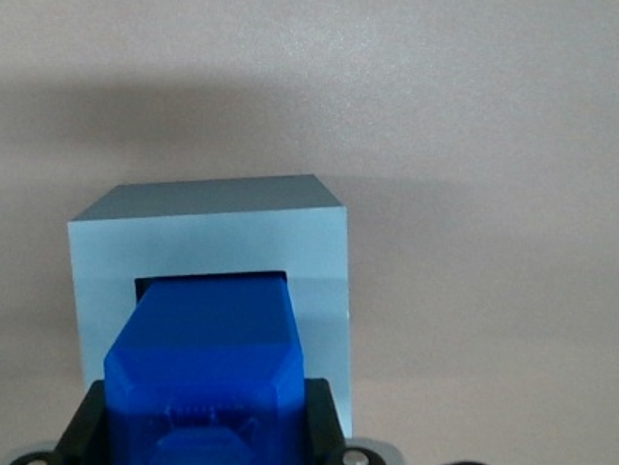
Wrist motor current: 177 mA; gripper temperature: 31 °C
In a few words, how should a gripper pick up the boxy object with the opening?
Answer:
Grip its opposite flat sides gently
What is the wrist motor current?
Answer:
The wrist motor current is 177 mA.
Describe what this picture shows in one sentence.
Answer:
A light blue box-shaped object with a dark-edged opening sits against a plain beige surface, with a bright blue part with black arms in front of it.
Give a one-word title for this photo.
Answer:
Cube
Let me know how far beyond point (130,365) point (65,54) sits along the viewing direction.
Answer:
11.0 cm
